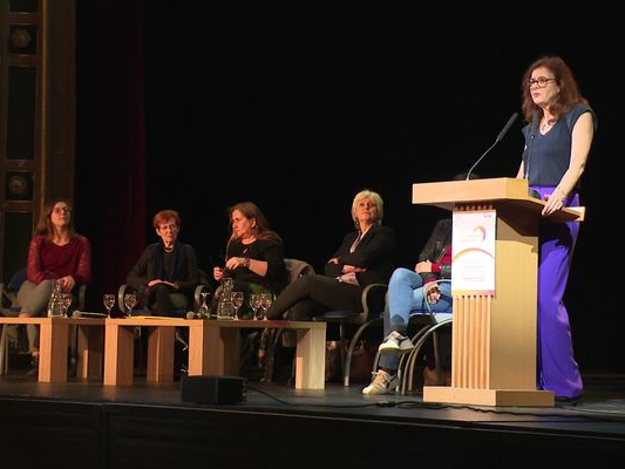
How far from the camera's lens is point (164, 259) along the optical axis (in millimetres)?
10507

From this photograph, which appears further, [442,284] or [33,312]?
[33,312]

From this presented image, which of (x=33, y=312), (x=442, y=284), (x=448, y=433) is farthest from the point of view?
(x=33, y=312)

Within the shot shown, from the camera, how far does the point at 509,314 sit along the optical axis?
6422 millimetres

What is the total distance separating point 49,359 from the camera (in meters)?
8.84

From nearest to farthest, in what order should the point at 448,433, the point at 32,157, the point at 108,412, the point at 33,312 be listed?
the point at 448,433 < the point at 108,412 < the point at 33,312 < the point at 32,157

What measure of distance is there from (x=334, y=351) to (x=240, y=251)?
0.78 metres

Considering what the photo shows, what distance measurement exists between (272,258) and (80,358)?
1.14m

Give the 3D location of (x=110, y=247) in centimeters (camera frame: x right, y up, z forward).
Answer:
(-132, -9, 1250)

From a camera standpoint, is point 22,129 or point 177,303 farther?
point 22,129

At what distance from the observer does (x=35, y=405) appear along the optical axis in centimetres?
662

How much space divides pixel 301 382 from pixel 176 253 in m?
2.19

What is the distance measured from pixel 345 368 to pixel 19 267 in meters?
3.73

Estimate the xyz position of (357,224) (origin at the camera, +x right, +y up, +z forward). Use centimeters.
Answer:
(23, 5, 981)

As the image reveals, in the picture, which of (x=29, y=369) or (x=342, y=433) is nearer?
(x=342, y=433)

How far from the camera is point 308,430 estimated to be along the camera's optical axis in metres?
5.69

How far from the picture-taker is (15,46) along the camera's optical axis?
40.3 ft

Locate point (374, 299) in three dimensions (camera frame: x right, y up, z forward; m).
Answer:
(0.30, -0.32, 9.31)

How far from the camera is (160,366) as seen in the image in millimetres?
9297

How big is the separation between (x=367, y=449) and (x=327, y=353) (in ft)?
14.5

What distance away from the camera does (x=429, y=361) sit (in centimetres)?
943

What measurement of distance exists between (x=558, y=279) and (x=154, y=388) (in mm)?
1991

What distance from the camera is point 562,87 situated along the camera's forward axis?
6.82 meters
